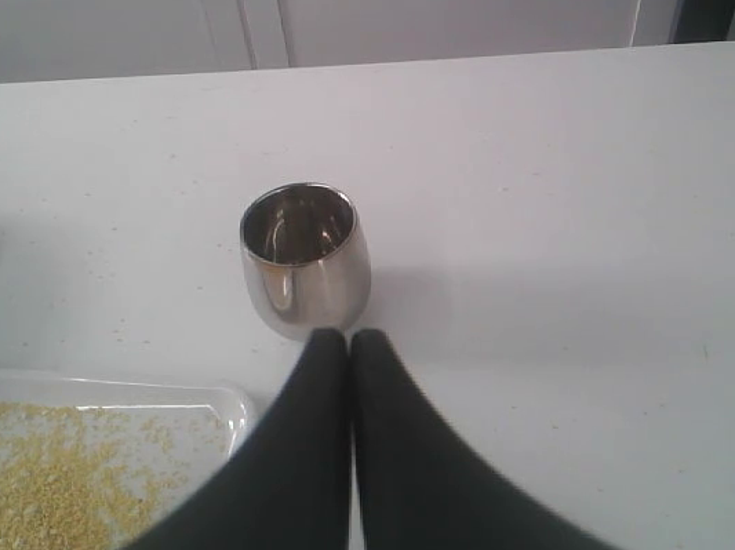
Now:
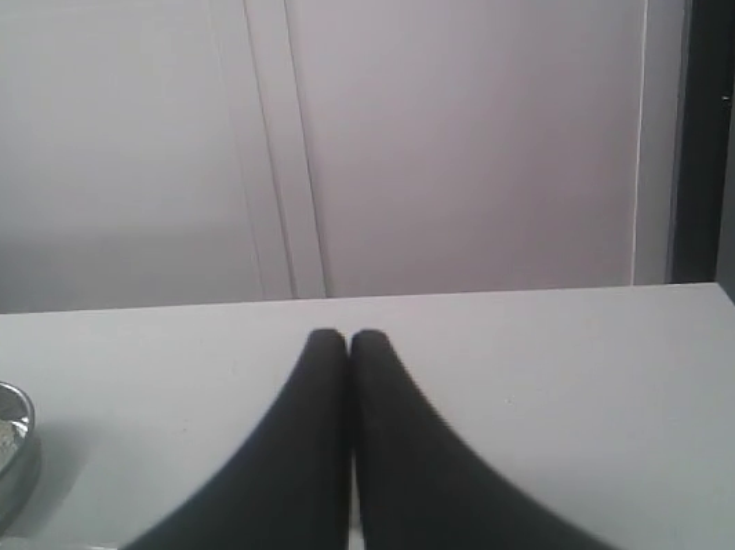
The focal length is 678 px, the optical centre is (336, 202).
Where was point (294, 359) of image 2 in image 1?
[248, 141]
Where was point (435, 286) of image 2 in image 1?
[412, 51]
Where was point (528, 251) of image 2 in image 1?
[521, 9]
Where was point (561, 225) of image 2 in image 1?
out of view
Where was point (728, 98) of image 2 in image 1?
out of view
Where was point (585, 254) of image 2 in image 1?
[584, 11]
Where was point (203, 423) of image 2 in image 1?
[138, 220]
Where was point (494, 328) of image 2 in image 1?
[489, 101]
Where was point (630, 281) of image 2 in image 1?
[630, 43]
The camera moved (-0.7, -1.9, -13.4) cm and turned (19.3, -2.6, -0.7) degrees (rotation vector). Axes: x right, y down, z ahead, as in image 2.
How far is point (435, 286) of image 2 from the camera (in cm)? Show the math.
Match in image 1: (412, 51)
Lens distortion: small
Without the rotation = (412, 51) rotated by (-19.3, 2.6, 0.7) degrees = (442, 283)
Disparity in x = 442 - 435 = 7 px, too small to triangulate
Estimated depth ≈ 130.3 cm
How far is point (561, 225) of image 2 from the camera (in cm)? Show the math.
Match in image 1: out of view, so can't triangulate
Estimated depth ≈ 123.4 cm
